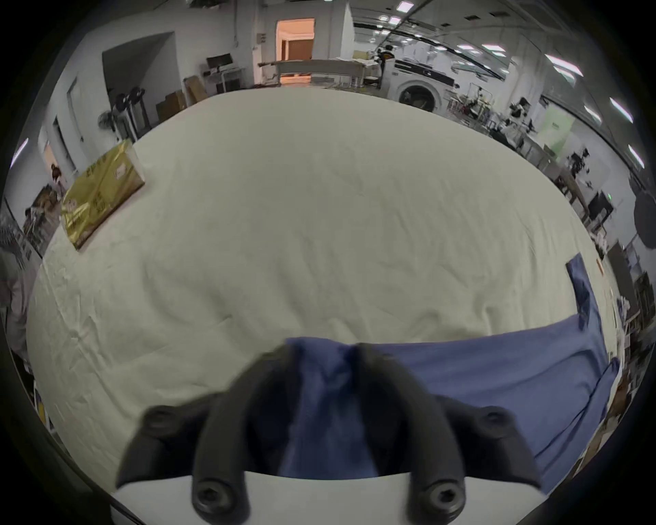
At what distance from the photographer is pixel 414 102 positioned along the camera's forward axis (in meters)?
1.298

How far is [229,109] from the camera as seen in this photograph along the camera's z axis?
0.363m
